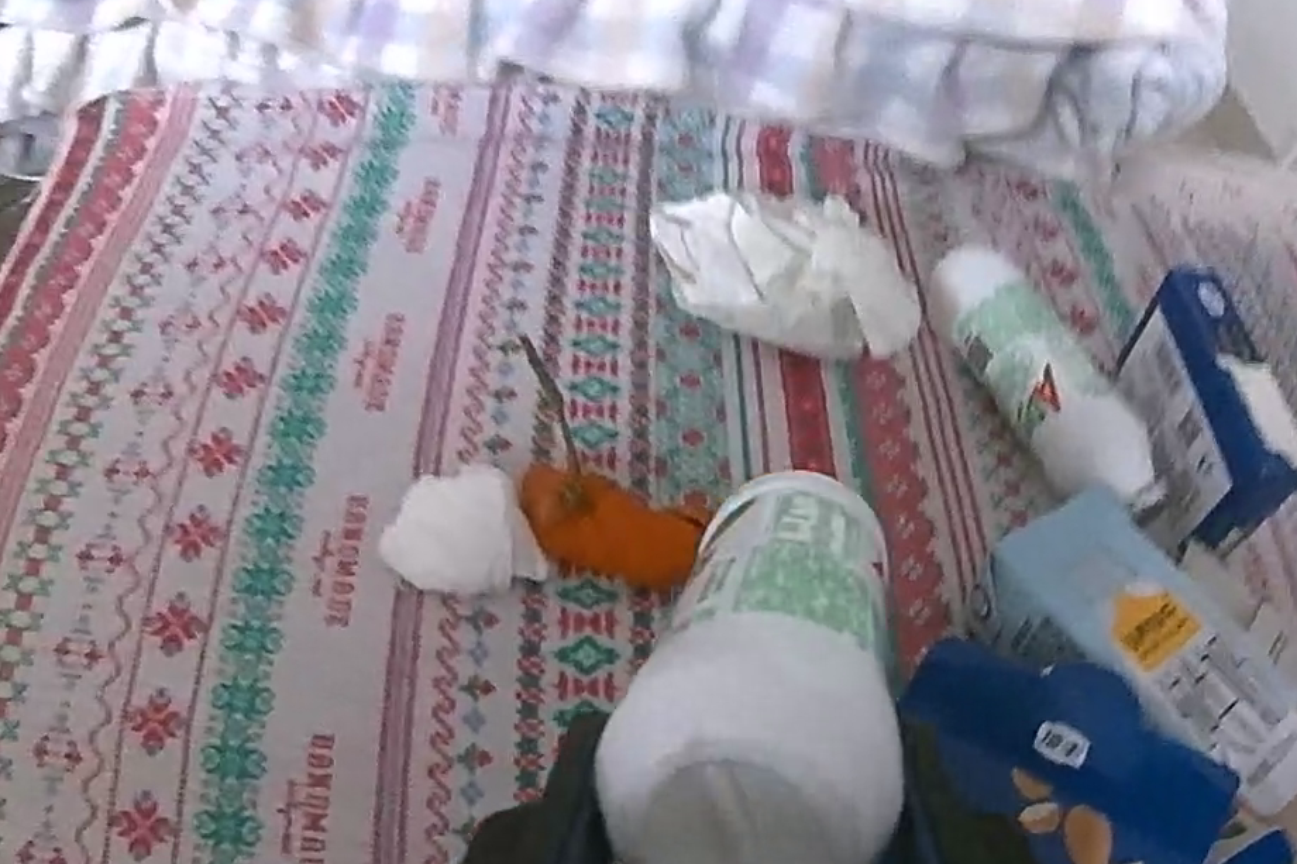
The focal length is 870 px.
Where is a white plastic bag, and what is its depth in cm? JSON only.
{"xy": [780, 271], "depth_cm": 24.0}
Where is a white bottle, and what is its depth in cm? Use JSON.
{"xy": [1093, 443], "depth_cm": 23.1}
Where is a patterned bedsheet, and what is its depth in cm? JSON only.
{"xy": [168, 696], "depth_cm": 17.5}
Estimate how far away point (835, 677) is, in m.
0.101
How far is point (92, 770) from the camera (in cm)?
16.0
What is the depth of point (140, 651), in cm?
17.7
